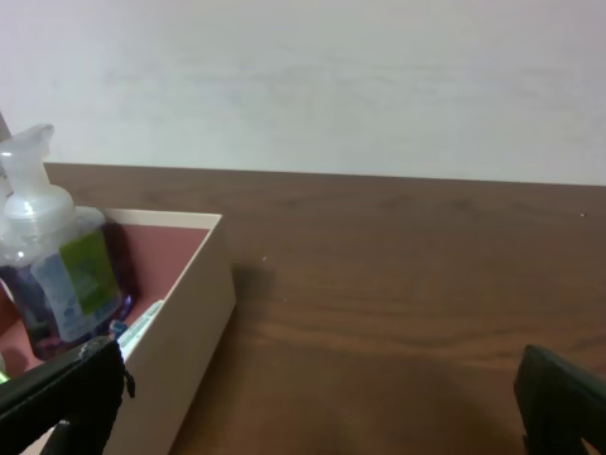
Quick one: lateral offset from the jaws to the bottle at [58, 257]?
That's 17.8 cm left.

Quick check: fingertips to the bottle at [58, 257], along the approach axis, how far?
About 17.4 cm along the axis.

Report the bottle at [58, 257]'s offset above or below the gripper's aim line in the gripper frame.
It's 6.6 cm down.

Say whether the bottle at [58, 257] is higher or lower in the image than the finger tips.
In the image, the bottle at [58, 257] appears higher than the finger tips.

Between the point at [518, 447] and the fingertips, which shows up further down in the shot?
In the shot, the point at [518, 447] appears further down.

